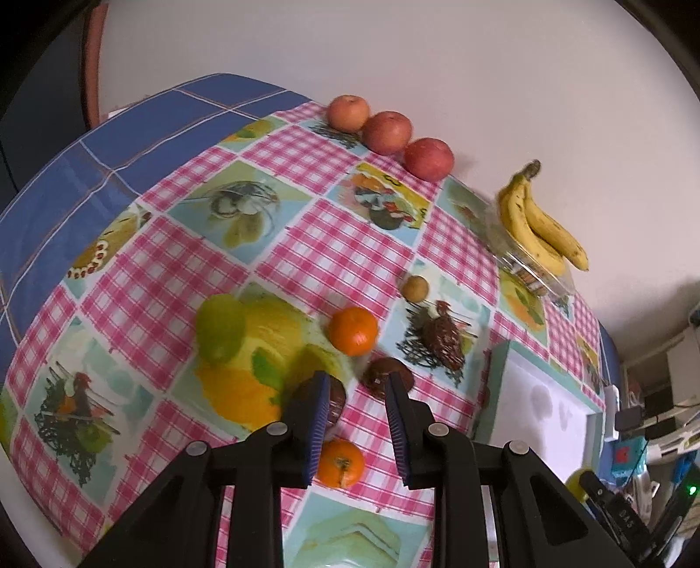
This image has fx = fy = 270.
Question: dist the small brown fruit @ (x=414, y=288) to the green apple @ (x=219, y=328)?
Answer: 17.3 centimeters

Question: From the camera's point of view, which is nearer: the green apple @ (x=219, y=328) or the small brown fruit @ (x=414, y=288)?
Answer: The green apple

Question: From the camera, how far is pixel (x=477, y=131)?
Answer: 35.1 centimeters

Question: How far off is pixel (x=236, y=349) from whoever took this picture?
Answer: 15.9 centimeters

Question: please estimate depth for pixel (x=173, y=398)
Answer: 15.2 centimeters

